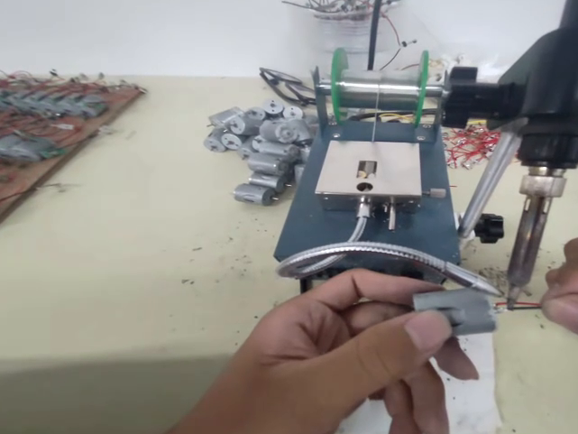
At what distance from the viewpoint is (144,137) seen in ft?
1.407

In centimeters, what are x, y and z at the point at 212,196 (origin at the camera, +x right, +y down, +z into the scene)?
(-7.2, -2.8, 33.6)

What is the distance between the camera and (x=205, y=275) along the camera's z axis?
270mm

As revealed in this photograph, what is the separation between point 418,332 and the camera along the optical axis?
99mm

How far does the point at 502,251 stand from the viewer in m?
0.214

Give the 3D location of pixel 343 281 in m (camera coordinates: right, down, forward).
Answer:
(0.027, 0.043, 0.146)

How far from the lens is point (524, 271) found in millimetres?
85

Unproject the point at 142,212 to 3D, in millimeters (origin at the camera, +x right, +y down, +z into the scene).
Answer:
(-134, -6, 339)

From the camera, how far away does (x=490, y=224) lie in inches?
6.92

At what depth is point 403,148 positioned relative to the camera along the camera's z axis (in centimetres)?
17.9

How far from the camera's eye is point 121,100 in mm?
493

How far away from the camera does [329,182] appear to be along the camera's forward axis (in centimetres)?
18.3
